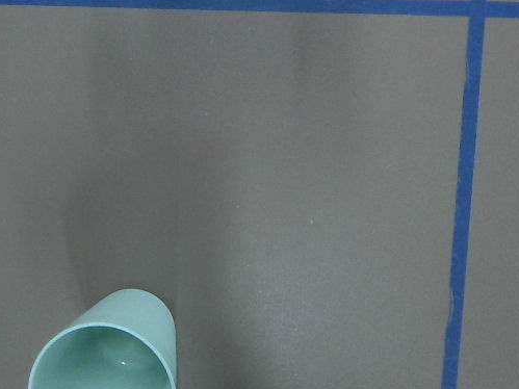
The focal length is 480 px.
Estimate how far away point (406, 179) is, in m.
0.310
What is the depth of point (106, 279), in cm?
32.6
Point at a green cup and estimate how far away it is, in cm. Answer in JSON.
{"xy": [113, 360], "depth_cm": 31.4}
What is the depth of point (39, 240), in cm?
32.8
